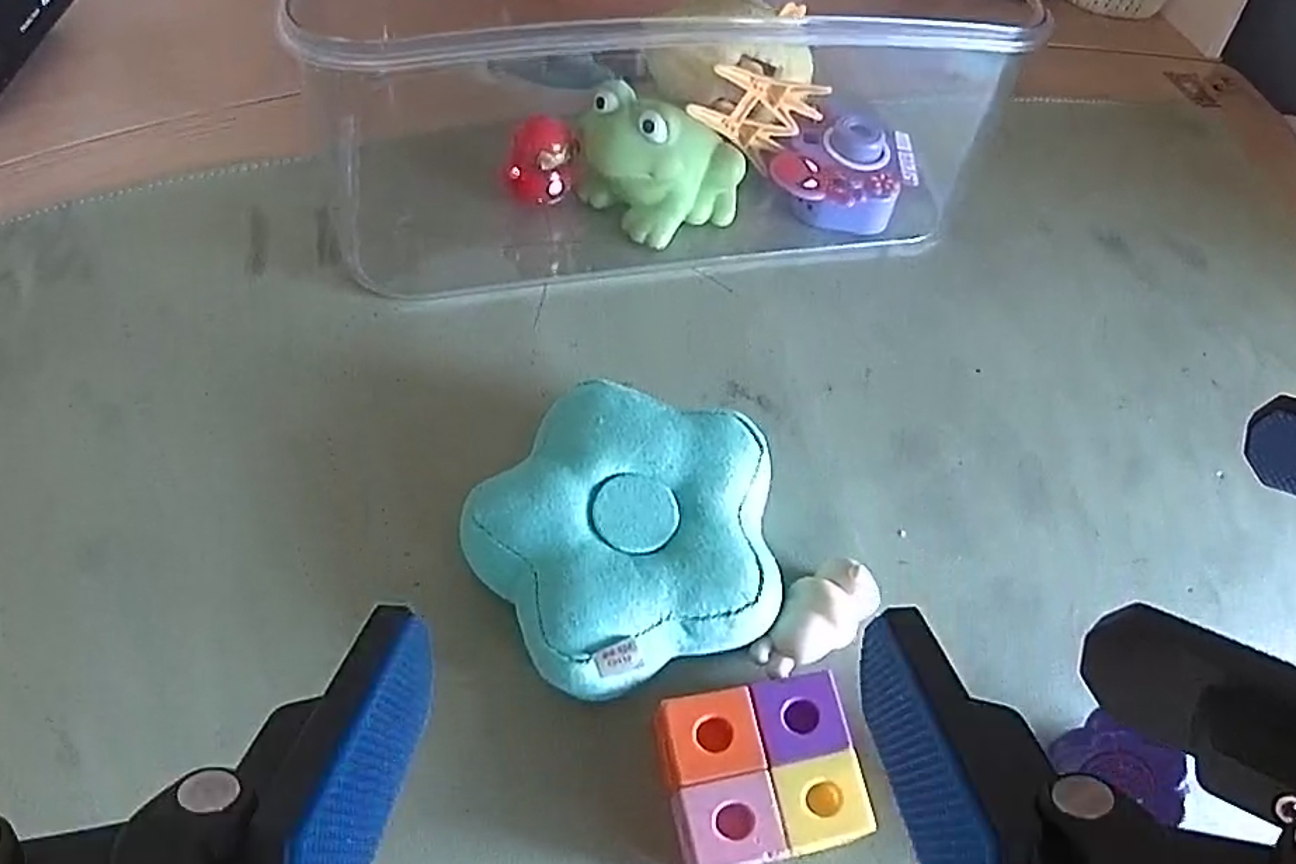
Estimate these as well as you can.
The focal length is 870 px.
Teleop here, how wide is the teal plush flower so I can set the jaws? [cm] Number only.
=> 7.5
In this picture, how far from the camera is the teal plush flower? [cm] Number only.
=> 19.6
Where along the depth axis is the small red toy, counting from the camera? [cm] Number only.
=> 23.0
